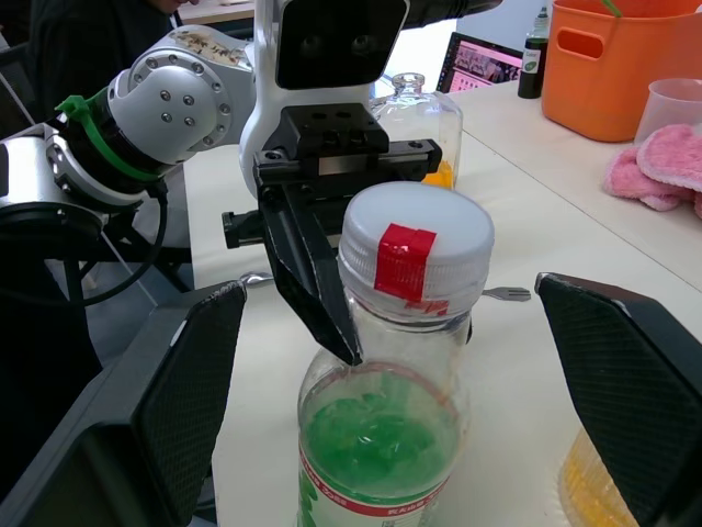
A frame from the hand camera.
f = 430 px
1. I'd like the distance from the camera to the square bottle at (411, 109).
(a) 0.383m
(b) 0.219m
a
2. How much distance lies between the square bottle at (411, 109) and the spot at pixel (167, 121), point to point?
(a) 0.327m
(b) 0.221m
b
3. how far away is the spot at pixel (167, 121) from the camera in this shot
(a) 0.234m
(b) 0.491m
a
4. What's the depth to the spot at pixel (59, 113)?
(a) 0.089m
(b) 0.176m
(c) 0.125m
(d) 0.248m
d
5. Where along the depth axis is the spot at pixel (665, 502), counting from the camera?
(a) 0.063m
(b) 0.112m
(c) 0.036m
a
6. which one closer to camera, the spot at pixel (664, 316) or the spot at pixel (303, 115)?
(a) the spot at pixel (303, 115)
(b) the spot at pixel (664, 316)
b
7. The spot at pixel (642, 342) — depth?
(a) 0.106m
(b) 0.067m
b
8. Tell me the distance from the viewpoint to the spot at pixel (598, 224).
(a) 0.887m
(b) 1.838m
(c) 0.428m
c
